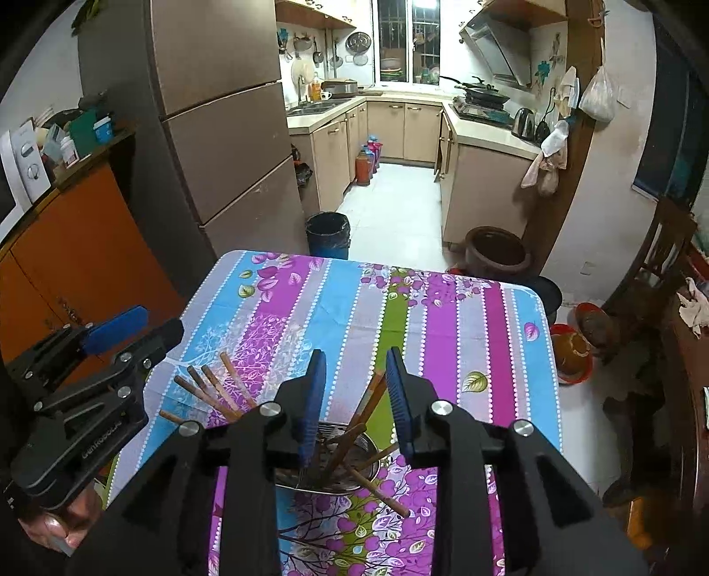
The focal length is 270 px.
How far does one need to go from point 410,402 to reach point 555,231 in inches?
58.45

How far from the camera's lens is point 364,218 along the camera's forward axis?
205.9cm

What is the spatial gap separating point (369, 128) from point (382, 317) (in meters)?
2.717

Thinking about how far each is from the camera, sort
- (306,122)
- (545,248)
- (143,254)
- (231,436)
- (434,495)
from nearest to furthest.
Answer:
(231,436), (434,495), (143,254), (545,248), (306,122)

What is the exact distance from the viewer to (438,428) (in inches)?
2.92

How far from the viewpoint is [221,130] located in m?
0.641

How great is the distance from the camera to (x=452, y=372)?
1.380ft

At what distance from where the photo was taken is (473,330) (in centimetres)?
47.2

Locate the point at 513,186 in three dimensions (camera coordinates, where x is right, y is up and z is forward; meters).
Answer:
(0.879, 0.596, 1.258)

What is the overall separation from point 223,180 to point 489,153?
1252 mm

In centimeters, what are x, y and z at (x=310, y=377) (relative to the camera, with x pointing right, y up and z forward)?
(-1.8, -3.3, 10.0)

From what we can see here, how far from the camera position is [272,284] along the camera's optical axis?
570 millimetres

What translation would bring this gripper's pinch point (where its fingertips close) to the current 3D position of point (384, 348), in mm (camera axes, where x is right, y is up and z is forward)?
(46, -59, 329)

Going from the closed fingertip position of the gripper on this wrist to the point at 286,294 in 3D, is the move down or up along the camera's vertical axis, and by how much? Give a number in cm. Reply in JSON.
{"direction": "up", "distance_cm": 3.3}

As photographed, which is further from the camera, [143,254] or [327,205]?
[327,205]

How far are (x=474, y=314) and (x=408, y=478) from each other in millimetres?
327

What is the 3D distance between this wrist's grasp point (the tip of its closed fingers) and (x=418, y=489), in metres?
0.306

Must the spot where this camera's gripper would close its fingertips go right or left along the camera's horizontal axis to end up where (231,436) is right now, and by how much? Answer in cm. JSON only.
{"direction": "left", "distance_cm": 3.8}

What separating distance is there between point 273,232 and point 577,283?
171.9 centimetres

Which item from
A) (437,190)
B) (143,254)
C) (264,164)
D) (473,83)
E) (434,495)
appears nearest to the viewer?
(434,495)

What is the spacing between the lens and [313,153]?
4.807 ft

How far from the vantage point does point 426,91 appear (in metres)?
2.389

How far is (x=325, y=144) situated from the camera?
1.592 metres

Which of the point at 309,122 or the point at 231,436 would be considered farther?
the point at 309,122

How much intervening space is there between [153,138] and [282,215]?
67.7cm

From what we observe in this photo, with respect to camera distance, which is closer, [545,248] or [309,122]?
[545,248]

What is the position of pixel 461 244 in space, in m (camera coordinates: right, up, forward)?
(0.690, 0.315, 1.681)
